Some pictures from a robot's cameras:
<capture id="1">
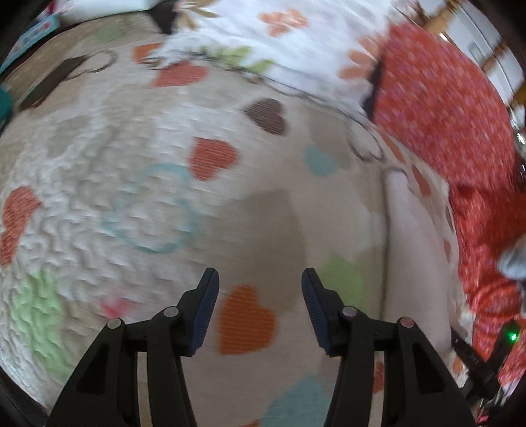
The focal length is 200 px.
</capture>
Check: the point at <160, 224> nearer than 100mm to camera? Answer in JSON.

{"estimate": false}

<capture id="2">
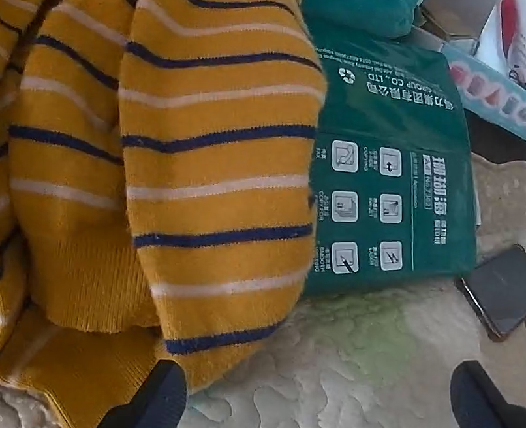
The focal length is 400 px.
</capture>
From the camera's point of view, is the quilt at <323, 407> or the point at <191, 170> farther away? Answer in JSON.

{"estimate": "quilt at <323, 407>"}

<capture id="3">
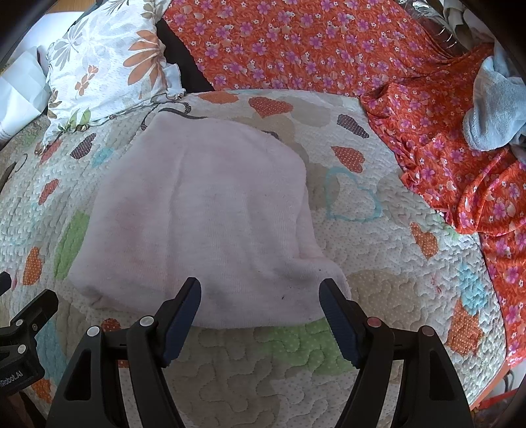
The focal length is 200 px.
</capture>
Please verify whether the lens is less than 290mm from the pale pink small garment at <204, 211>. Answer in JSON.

{"estimate": true}

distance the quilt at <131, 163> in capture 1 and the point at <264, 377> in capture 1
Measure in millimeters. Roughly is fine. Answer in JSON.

{"estimate_mm": 235}

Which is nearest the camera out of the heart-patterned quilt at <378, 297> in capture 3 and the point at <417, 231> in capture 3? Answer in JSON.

{"estimate": "heart-patterned quilt at <378, 297> in capture 3"}

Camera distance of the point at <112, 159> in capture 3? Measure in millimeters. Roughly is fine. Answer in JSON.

{"estimate_mm": 244}

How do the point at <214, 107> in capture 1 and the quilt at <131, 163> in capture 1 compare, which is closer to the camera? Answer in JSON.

{"estimate": "quilt at <131, 163> in capture 1"}

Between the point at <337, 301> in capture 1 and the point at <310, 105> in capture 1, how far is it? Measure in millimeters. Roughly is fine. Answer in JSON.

{"estimate_mm": 322}

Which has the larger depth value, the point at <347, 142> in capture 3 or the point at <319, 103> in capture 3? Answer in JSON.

{"estimate": "point at <319, 103> in capture 3"}

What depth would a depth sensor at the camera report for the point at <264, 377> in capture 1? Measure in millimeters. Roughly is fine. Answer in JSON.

{"estimate_mm": 133}

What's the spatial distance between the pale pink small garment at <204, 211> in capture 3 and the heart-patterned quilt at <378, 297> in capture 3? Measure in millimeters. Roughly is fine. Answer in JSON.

{"estimate_mm": 181}

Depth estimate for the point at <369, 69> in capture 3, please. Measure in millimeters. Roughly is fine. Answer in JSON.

{"estimate_mm": 343}

